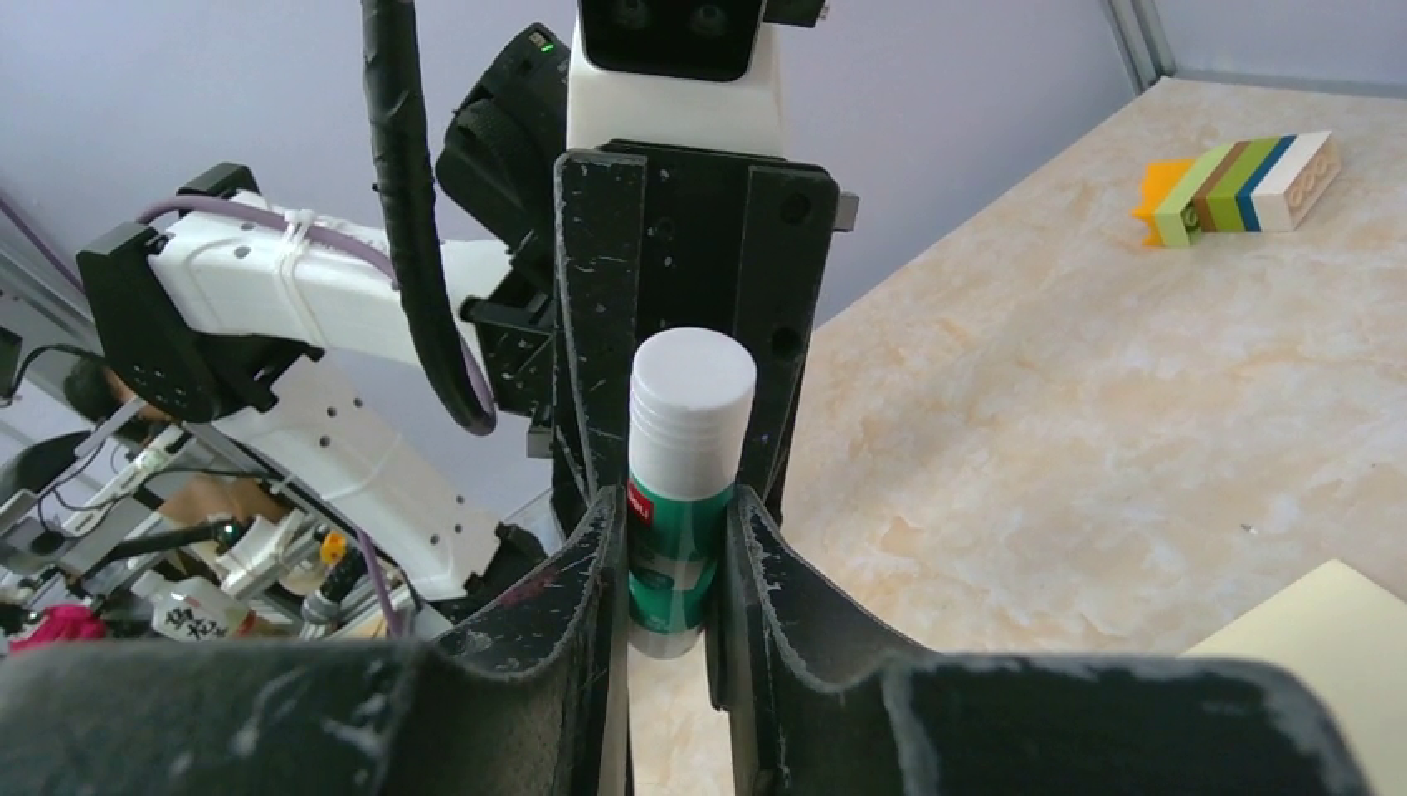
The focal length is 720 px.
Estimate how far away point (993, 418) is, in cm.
52.4
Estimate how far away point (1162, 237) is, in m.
0.54
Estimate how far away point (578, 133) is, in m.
0.19
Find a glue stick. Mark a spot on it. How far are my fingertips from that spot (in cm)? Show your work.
Where the fingertips would meet: pixel (684, 502), depth ≈ 14.9 cm
Glue stick: pixel (696, 372), depth ≈ 11.2 cm
Forward = object depth - fingertip depth = 11.2 - 14.9 = -3.7 cm
Right of the fingertips ≈ 0.3 cm
Down from the fingertips ≈ -2.5 cm
Total distance = √(forward² + right² + down²) = √((-3.7)² + 0.3² + (-2.5)²) = 4.5 cm
